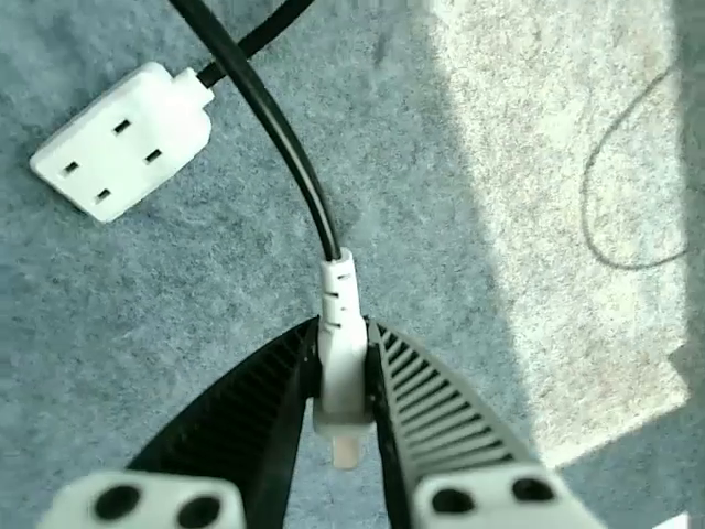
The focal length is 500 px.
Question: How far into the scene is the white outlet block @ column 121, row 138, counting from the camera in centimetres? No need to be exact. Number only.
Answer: 15

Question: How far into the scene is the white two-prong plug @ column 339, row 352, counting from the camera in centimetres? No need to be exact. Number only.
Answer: 12

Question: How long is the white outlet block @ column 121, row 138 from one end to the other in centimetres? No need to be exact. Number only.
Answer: 6

